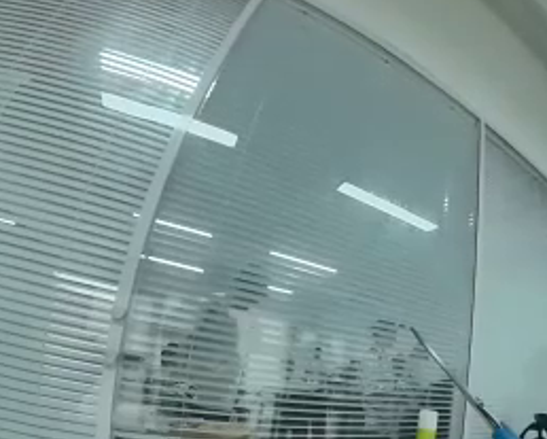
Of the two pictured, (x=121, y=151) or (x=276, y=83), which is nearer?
(x=121, y=151)

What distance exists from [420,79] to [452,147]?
0.327 metres

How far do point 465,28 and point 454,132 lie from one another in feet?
3.001

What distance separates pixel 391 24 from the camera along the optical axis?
4.453ft

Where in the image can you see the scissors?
(501,433)

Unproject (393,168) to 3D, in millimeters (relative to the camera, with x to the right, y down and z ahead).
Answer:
(389, -187, 1066)

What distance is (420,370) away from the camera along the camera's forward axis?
837mm

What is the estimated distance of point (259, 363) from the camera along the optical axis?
29.22 inches

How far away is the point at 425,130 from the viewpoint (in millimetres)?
1184

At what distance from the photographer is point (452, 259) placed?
102.0 cm

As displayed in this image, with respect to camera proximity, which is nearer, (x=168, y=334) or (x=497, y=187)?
(x=168, y=334)

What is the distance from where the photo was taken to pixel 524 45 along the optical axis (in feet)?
6.411

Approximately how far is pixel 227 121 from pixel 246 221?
11.20 inches

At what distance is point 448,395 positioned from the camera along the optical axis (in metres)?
0.829

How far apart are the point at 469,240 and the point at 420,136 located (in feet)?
1.462

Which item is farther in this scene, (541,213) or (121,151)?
(541,213)

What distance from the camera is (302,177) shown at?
952 millimetres

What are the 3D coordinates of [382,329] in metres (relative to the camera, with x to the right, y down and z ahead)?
(0.304, 0.313, 0.853)
